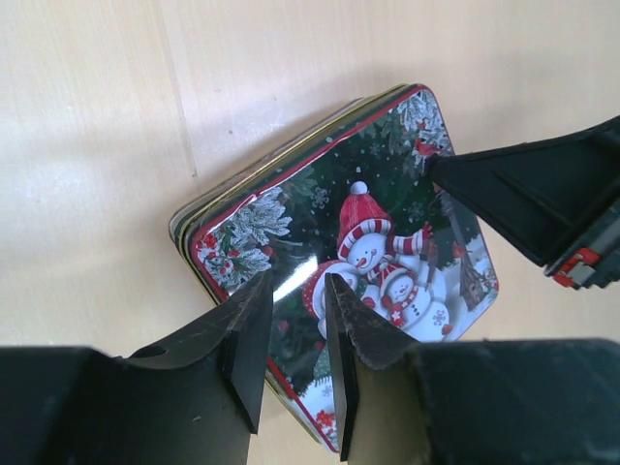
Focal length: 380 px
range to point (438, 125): 22.5 cm
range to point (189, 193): 23.1 cm
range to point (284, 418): 28.7 cm
